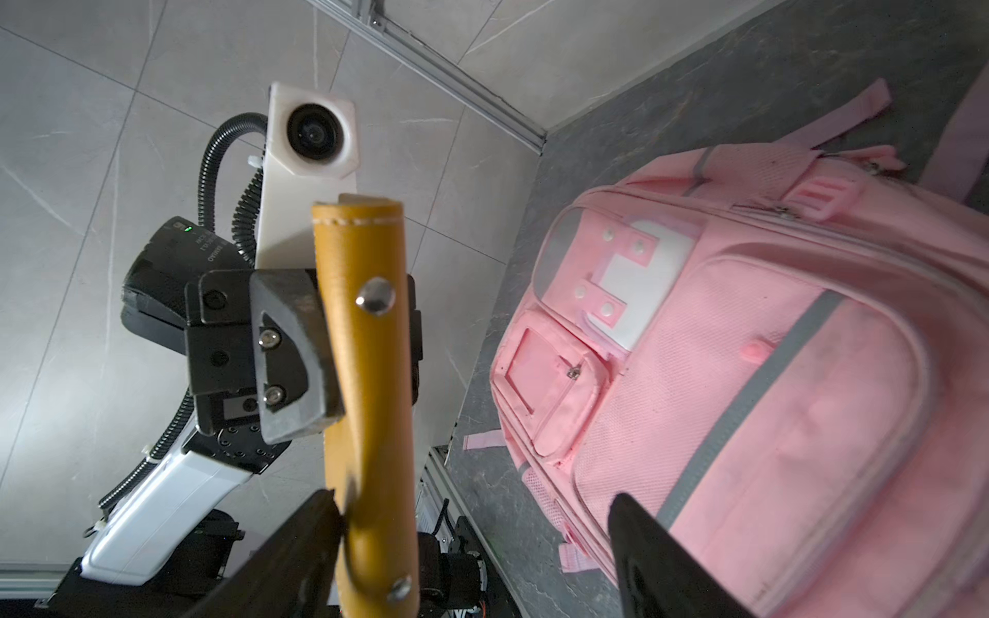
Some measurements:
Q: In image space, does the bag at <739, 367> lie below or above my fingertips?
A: Above.
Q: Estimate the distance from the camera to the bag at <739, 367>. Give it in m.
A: 0.226 m.
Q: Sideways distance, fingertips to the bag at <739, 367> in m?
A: Right by 0.176 m.
